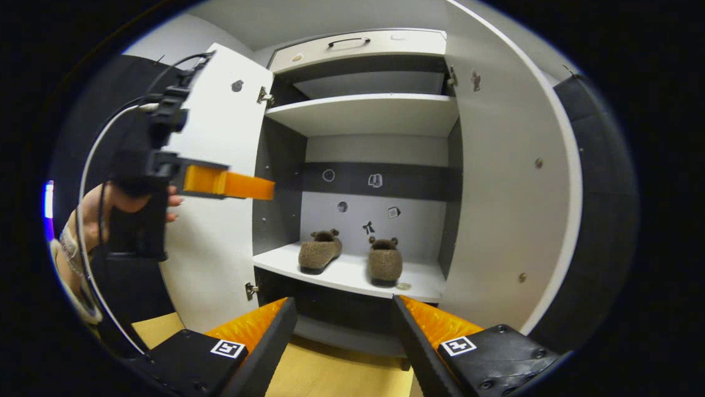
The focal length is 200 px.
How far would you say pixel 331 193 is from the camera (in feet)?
2.296

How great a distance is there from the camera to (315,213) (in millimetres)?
715

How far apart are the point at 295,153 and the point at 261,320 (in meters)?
0.644

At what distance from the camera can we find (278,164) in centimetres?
57.3

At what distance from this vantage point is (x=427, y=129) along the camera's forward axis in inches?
22.01

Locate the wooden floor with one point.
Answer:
(327, 387)

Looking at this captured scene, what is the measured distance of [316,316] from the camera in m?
0.486

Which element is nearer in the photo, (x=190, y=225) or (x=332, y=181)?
(x=190, y=225)

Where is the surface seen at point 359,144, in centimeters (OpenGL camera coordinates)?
(2.5, 21.6, -67.8)

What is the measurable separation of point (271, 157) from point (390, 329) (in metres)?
0.658

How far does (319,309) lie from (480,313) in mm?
514

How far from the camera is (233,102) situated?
35.5cm

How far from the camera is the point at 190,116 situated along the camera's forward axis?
0.258 meters

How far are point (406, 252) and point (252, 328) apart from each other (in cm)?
60.1

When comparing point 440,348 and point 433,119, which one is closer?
point 440,348

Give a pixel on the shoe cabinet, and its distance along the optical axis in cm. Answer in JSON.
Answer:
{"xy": [370, 116], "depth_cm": 51.3}

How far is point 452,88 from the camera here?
0.361 meters

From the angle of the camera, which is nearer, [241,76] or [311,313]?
[241,76]

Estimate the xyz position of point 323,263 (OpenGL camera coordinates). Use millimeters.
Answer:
(-70, -180, -463)
